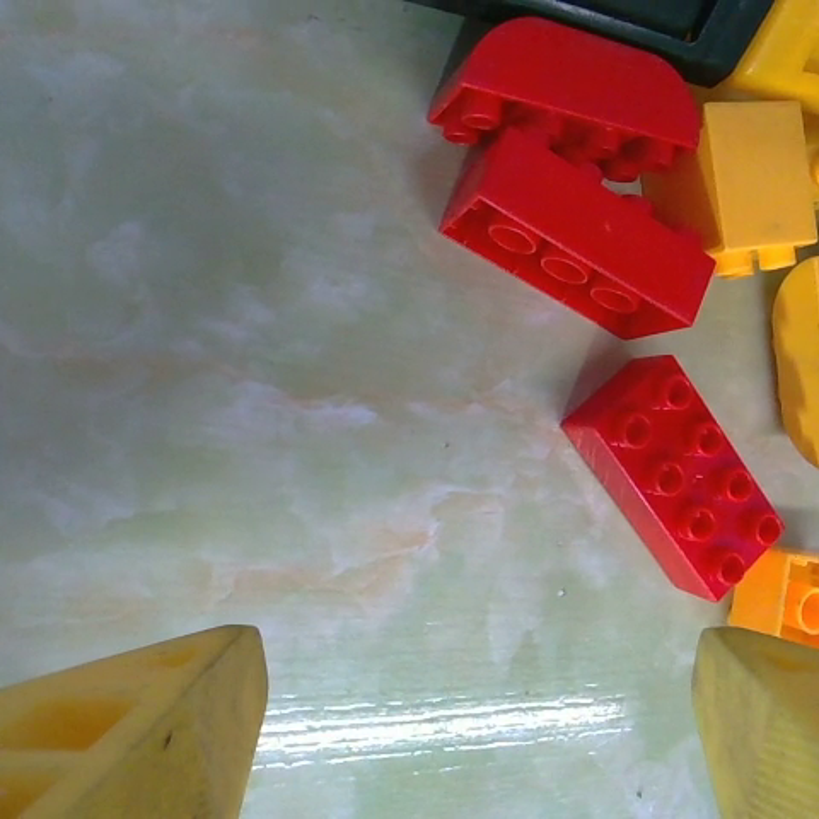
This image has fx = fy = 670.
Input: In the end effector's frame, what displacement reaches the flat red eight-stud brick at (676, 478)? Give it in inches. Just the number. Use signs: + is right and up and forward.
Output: (+2.0, -1.2, +3.1)
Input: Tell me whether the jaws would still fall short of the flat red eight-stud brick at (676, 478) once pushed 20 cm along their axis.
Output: nope
